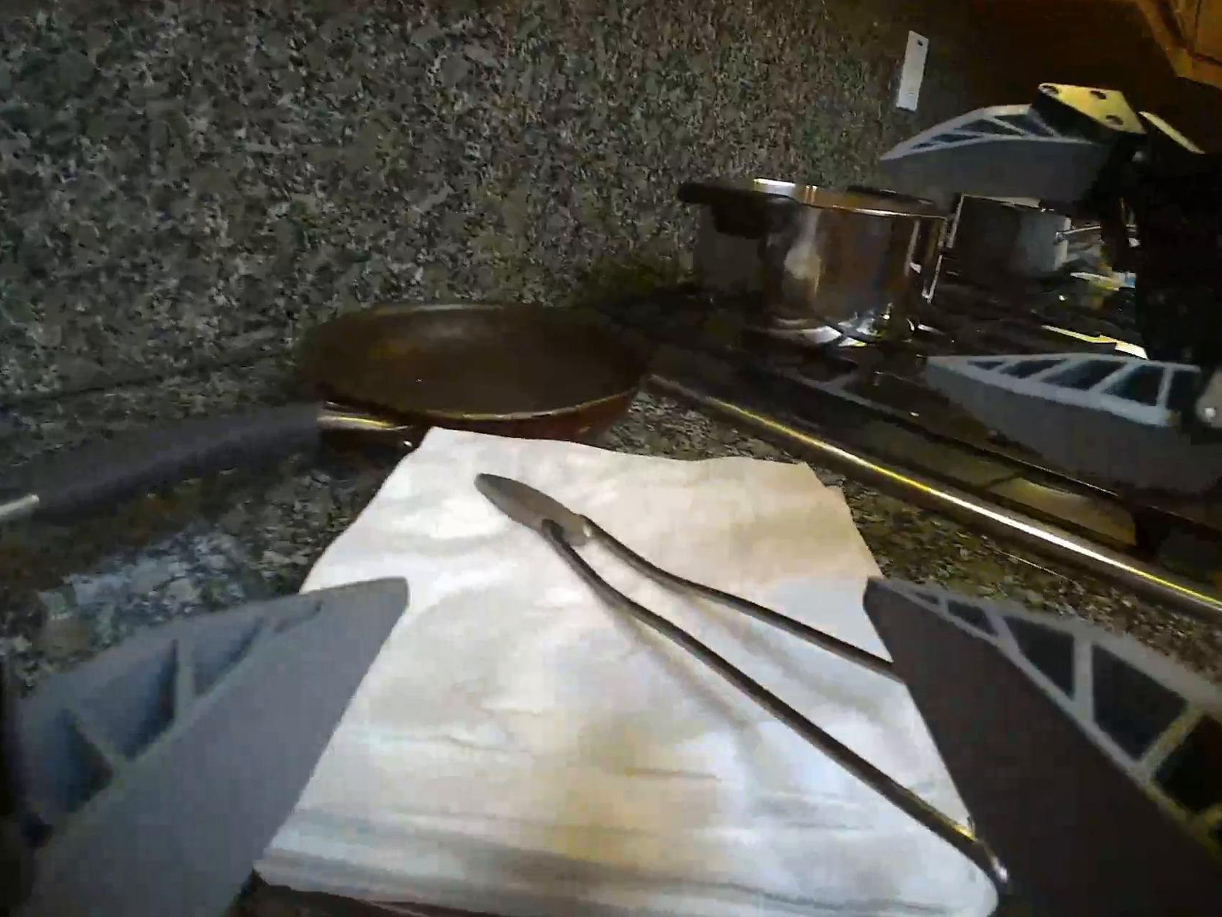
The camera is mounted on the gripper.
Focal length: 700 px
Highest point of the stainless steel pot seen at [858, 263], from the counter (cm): 13.8
